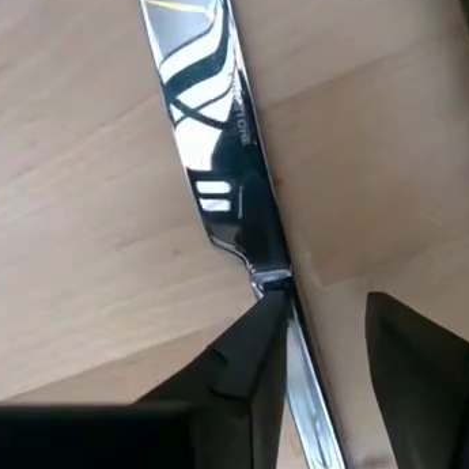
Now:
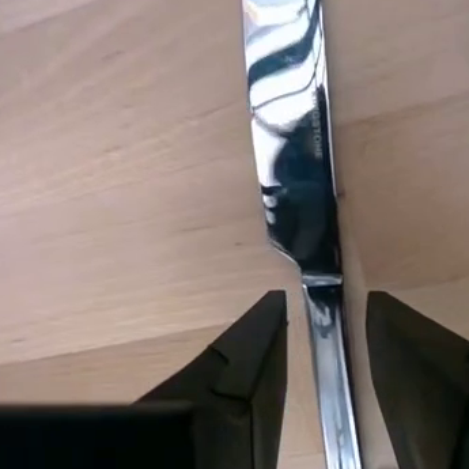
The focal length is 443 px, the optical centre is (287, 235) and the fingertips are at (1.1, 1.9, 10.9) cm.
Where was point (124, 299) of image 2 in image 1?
[69, 327]
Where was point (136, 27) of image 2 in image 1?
[21, 35]
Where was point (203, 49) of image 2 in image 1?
[100, 48]
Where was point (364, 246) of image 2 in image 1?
[309, 234]
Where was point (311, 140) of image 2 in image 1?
[236, 126]
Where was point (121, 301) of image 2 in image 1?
[67, 329]
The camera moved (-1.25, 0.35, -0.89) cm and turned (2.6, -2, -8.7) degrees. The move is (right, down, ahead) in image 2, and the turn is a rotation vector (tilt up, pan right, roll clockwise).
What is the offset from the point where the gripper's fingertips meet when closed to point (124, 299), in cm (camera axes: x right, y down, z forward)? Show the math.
In image 1: (69, 327)
Lens distortion: small
Corrected for the turn = (69, 327) rotated by (-2.6, 2, 8.7) degrees = (73, 314)
Shift in x = 73 − 124 = -51 px
Pixels from centre = 73 − 287 = -214 px
Depth = (focal length × move right − pixels from centre × move ahead) ÷ shift = (443 × (-1.25) − (-214) × (-0.89)) ÷ (-51) = (-553.75 − 190.46) ÷ (-51) = -744.21 ÷ (-51) = 14.6 cm
Right of the camera = (x − centre x) × depth ÷ focal length = (124 − 287) × 14.6 ÷ 443 = -5.4 cm
Down from the camera = (y − centre y) × depth ÷ focal length = (299 − 235) × 14.6 ÷ 443 = 2.1 cm
Offset = (right, down, depth) − fingertips = (-5.4, 2.1, 14.6) − (1.1, 1.9, 10.9) = (-6.5, 0.2, 3.7) cm
Between the fingers? no
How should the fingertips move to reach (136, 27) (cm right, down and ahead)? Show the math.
In image 1: (21, 35)
Lens distortion: small
Corrected for the turn = (21, 35) rotated by (-2.6, 2, 8.7) degrees = (77, 27)
Shift in x = 77 − 136 = -59 px
Pixels from centre = 77 − 287 = -210 px
Depth = (focal length × move right − pixels from centre × move ahead) ÷ shift = (443 × (-1.25) − (-210) × (-0.89)) ÷ (-59) = (-553.75 − 186.9) ÷ (-59) = -740.65 ÷ (-59) = 12.6 cm
Right of the camera = (x − centre x) × depth ÷ focal length = (136 − 287) × 12.6 ÷ 443 = -4.3 cm
Down from the camera = (y − centre y) × depth ÷ focal length = (27 − 235) × 12.6 ÷ 443 = -5.9 cm
Offset = (right, down, depth) − fingertips = (-4.3, -5.9, 12.6) − (1.1, 1.9, 10.9) = (-5.4, -7.8, 1.7) cm
Between the fingers? no
